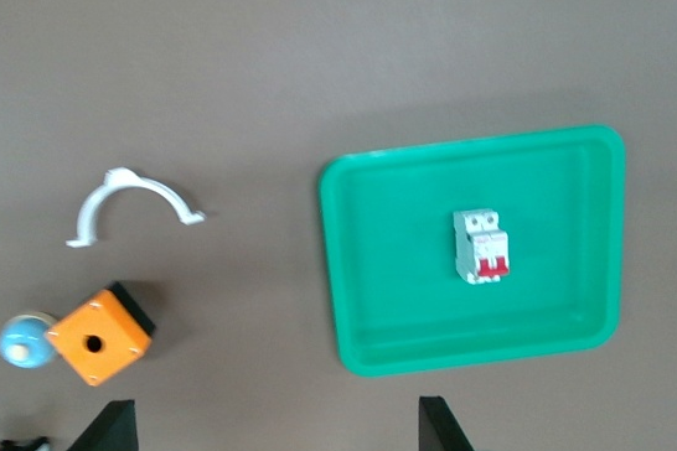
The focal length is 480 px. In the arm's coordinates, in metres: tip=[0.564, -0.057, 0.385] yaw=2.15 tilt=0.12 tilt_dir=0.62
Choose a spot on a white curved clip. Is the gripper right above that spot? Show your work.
White curved clip: pixel (120, 180)
Spot straight below the gripper: (294, 205)
Gap right in the image ≈ -0.188 m
Gap up in the image ≈ 0.033 m
Image right, in the arm's axes = (cos(yaw), sin(yaw)) = (cos(2.15), sin(2.15)) = (-0.547, 0.837)
Image up, in the arm's axes = (-sin(yaw), cos(yaw)) = (-0.837, -0.547)
Move = gap right * image right + gap up * image up = -0.188 * (-0.547, 0.837) + 0.033 * (-0.837, -0.547) = (0.075, -0.175) m
New position = tip + move = (0.564, -0.057) + (0.075, -0.175) = (0.639, -0.232) m
Distance to move = sqrt(0.075^2 + (-0.175)^2) = 0.190 m
Lined up (within 0.02 m)? 0.190 >= 0.02, so no
